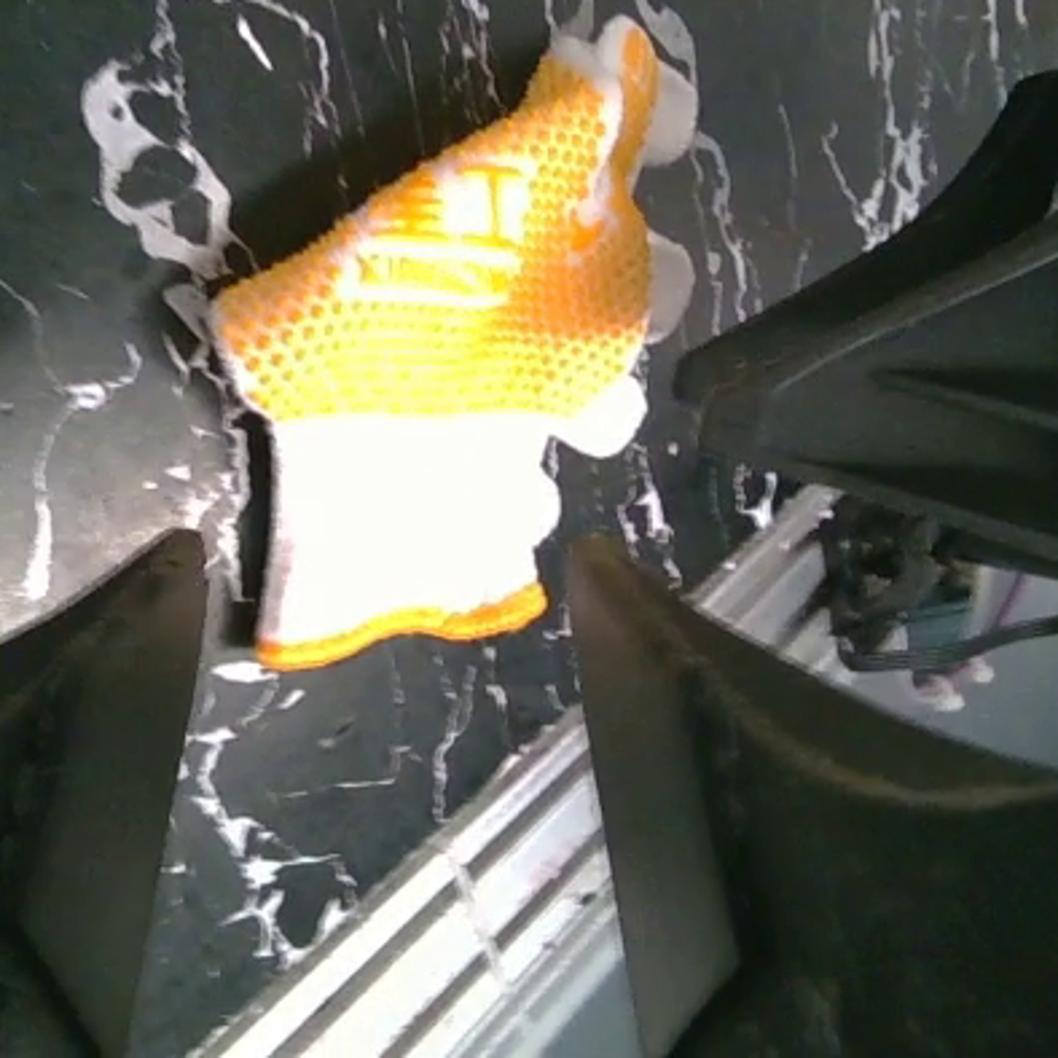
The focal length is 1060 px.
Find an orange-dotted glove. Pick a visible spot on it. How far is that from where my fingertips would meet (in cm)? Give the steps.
Where the fingertips would meet: at (385, 555), depth ≈ 14.9 cm
Orange-dotted glove: at (460, 326), depth ≈ 22.5 cm
Forward = object depth − fingertip depth = 22.5 − 14.9 = 7.6 cm
Right of the fingertips ≈ 1.6 cm
Down from the fingertips ≈ -3.9 cm
Distance = √(forward² + right² + down²) = √(7.6² + 1.6² + (-3.9)²) = 8.7 cm
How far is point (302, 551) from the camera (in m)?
0.224
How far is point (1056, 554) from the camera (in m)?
0.198
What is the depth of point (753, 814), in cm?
7.2
